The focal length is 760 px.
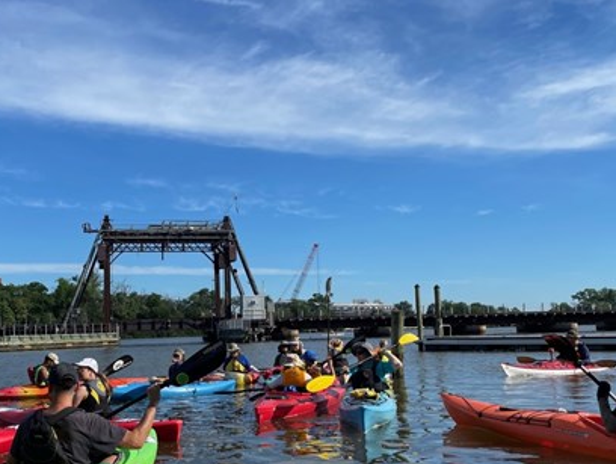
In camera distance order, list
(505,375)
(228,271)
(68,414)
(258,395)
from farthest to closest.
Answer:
(228,271), (505,375), (258,395), (68,414)

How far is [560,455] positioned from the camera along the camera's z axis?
414 inches

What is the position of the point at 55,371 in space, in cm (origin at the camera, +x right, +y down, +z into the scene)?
(-231, 127, 671)

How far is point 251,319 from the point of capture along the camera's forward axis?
243 ft

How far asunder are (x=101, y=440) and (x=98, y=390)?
12.4 ft

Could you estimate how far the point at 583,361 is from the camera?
2143 centimetres

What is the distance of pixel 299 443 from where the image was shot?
11.8 metres

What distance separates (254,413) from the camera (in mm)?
15289

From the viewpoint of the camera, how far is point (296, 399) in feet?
48.9

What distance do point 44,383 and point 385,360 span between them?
10300mm

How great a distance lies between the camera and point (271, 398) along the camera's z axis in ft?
51.0

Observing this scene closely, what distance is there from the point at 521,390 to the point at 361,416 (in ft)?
29.7

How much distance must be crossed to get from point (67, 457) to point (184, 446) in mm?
5000

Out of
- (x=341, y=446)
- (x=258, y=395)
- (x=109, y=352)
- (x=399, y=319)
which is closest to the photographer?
(x=341, y=446)

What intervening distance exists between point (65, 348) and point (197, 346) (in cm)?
1222

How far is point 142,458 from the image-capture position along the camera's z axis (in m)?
8.62

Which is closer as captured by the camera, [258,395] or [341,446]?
[341,446]

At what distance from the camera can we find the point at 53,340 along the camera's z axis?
6695 centimetres

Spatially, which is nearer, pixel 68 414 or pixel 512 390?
pixel 68 414

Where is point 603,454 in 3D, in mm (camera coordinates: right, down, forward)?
(3766, 2859, 9992)

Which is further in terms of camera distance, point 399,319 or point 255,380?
point 399,319

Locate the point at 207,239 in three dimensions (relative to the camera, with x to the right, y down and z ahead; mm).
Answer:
(-10092, 804, 75351)

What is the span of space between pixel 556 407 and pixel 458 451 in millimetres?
6858
